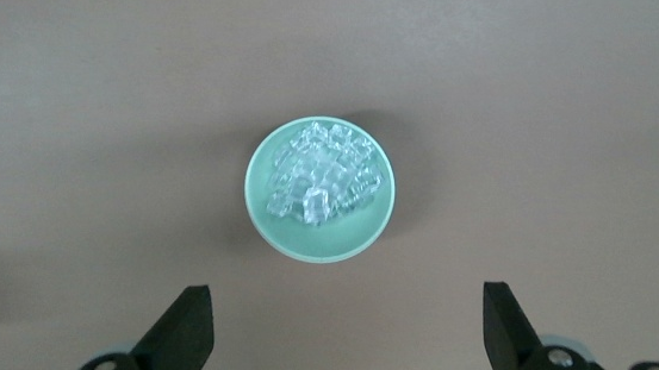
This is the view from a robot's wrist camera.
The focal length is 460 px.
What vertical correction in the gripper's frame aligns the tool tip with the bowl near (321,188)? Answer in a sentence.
In the gripper's own frame, the vertical correction needed to align with the bowl near (321,188) is 3.3 centimetres down.

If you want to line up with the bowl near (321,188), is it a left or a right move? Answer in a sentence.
In this image, the bowl near (321,188) sits on the gripper's left.

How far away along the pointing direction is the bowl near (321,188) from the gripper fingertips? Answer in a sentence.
Counting only the direction the gripper points, the bowl near (321,188) is ahead of the jaw tips by 27.2 centimetres.

